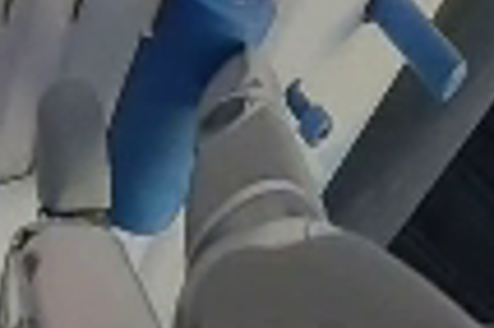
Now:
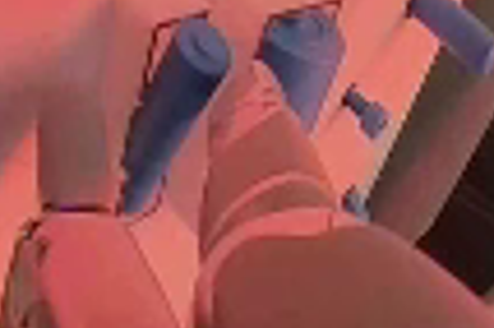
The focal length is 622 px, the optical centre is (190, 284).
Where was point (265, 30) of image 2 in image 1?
out of view
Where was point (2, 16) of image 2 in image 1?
out of view
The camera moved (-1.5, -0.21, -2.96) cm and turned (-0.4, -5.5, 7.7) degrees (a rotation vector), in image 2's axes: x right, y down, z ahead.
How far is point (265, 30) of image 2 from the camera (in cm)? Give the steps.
Match in image 1: out of view, so can't triangulate
Estimated depth ≈ 15.1 cm
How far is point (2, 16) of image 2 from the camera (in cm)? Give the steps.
Match in image 1: out of view, so can't triangulate
Estimated depth ≈ 11.4 cm
